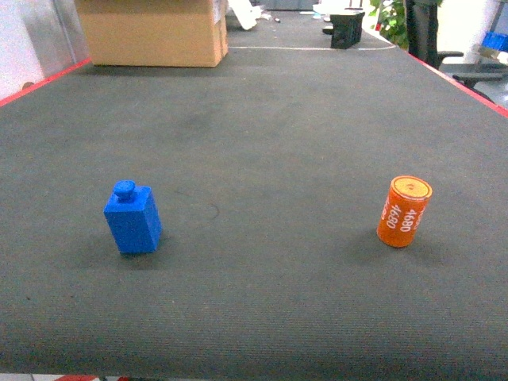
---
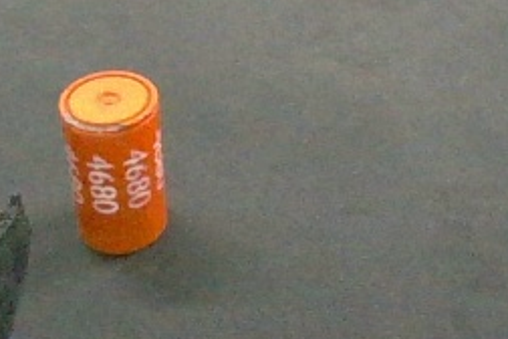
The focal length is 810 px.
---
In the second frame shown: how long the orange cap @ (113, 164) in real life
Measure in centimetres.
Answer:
Roughly 9.2cm.
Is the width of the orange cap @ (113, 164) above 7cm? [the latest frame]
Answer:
no
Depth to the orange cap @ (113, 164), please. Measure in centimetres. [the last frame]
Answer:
Roughly 37.1cm from the viewpoint.
